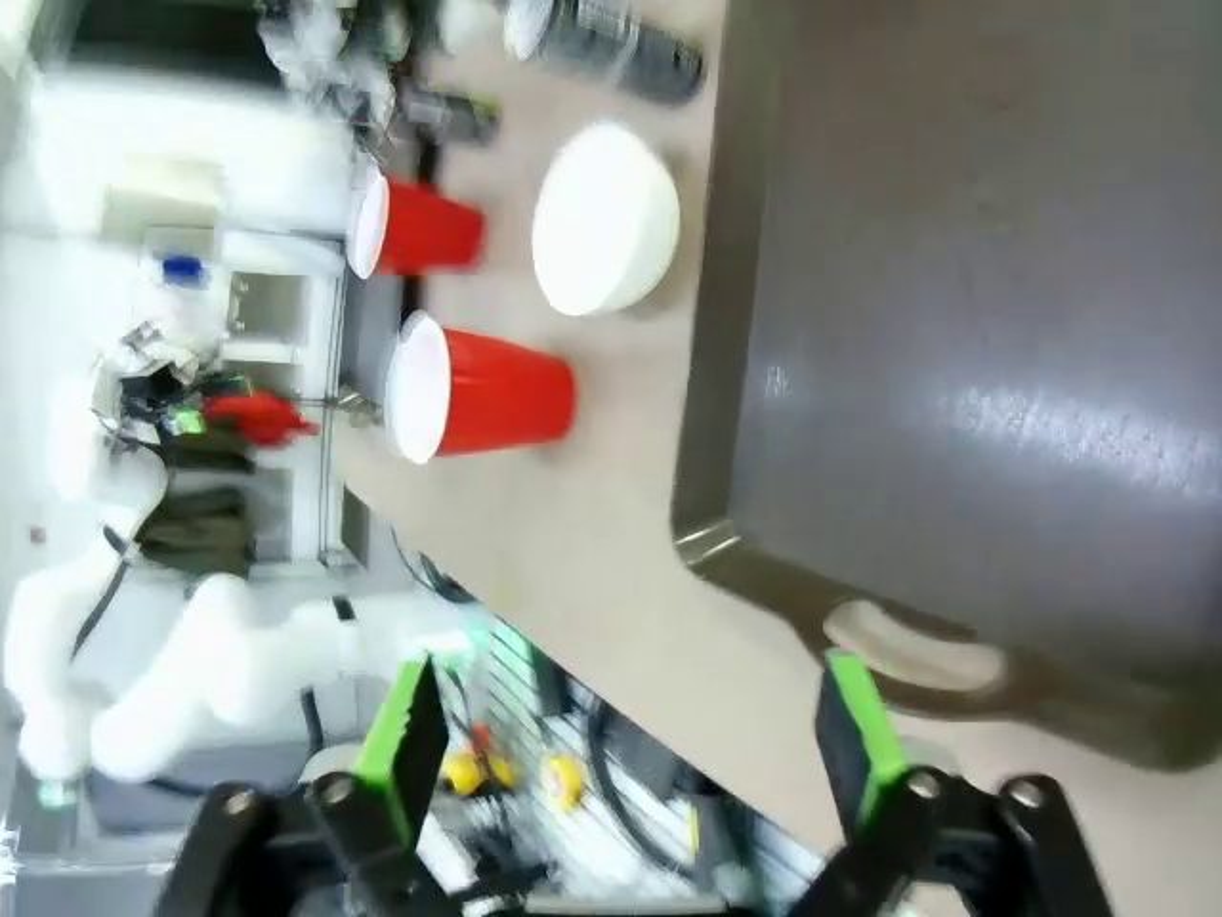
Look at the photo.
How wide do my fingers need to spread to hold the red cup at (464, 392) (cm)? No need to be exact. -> about 8 centimetres
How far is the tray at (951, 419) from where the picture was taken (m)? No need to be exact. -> about 0.26 metres
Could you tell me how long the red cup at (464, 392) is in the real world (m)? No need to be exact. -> about 0.14 metres
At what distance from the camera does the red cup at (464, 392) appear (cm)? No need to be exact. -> about 43 centimetres
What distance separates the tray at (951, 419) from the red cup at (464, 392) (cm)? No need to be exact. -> about 29 centimetres
